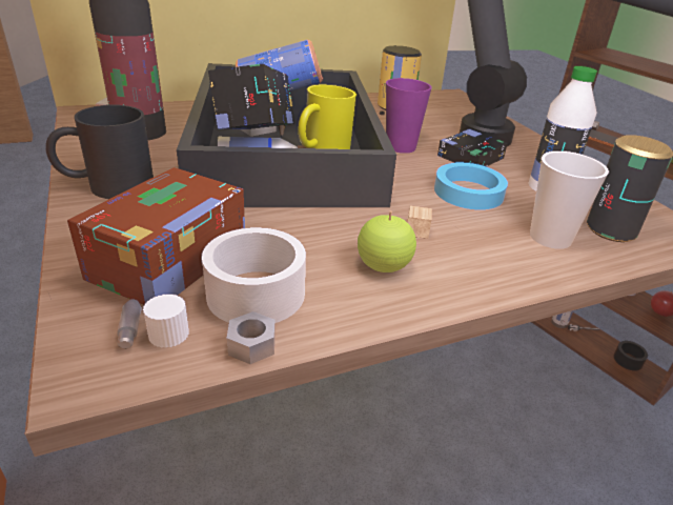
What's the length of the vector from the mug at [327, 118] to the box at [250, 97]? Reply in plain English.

My estimate is 118 mm.

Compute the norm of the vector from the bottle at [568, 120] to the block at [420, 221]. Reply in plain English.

Close to 266 mm.

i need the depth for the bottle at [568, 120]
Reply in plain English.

The camera is 683 mm from the bottle at [568, 120].

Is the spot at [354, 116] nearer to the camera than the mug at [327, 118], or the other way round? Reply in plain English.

The mug at [327, 118] is closer.

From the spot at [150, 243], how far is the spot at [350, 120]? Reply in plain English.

approx 368 mm

